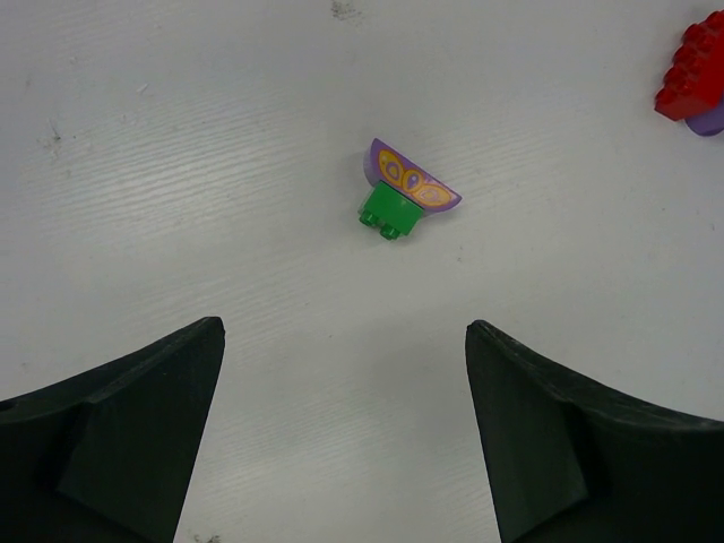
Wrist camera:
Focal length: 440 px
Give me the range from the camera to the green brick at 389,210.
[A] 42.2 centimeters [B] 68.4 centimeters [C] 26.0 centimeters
[C]
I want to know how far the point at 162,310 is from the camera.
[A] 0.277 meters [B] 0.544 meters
[A]
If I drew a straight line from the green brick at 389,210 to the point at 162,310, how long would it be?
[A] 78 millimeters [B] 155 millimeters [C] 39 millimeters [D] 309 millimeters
[B]
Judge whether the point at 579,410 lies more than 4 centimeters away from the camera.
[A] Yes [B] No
[A]
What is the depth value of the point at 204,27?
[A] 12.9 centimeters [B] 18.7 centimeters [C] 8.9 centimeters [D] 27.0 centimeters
[D]
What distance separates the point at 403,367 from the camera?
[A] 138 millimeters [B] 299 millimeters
[B]
